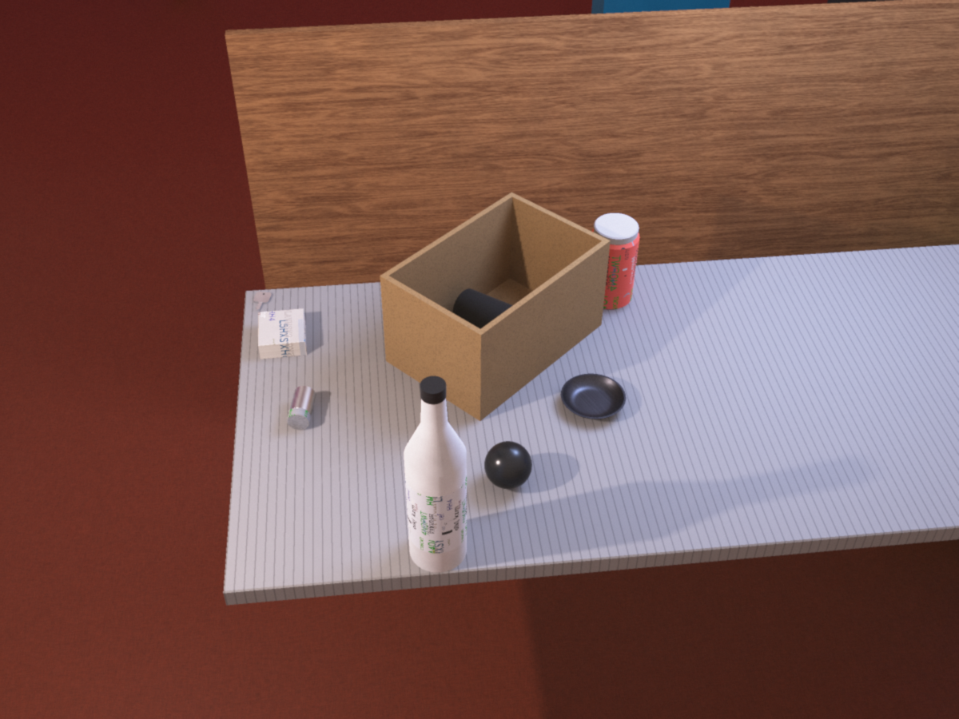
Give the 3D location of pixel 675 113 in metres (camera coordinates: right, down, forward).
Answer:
(0.381, -0.479, 2.110)

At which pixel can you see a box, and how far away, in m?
(281, 333), 1.722 m

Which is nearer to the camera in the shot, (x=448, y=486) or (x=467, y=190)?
(x=448, y=486)

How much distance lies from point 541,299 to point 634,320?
0.264 metres

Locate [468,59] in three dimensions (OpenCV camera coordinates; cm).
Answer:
(-2.0, -54.8, 198.6)

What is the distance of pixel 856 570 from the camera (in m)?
2.289

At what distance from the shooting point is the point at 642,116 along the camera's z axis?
210.6 centimetres

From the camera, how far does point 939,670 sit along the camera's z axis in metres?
2.111

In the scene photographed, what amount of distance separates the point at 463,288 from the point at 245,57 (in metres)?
0.595

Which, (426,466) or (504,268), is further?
(504,268)

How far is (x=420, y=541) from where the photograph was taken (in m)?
1.382

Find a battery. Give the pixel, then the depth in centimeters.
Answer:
(301,407), 159.5 centimeters

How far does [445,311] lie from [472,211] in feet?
2.311

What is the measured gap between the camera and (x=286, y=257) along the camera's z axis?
7.330ft

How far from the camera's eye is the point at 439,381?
124.6 cm

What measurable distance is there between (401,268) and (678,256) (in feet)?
2.995

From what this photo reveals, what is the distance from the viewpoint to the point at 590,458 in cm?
156.7

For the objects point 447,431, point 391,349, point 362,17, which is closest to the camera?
point 447,431

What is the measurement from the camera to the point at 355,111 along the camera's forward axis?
2.030m
